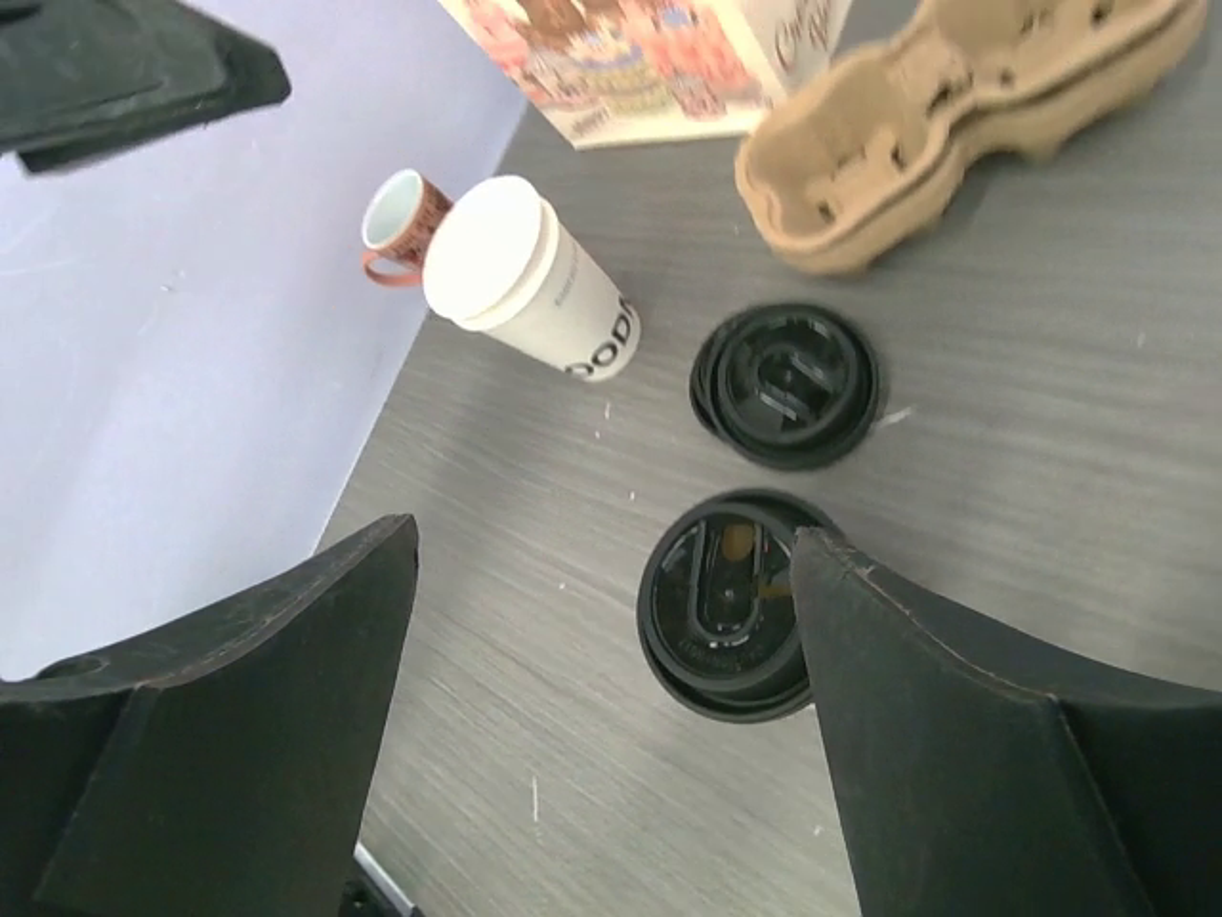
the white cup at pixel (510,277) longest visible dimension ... 13.9cm
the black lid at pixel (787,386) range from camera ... 38.2cm
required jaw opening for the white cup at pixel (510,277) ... 7.6cm
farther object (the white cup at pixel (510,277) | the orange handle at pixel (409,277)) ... the orange handle
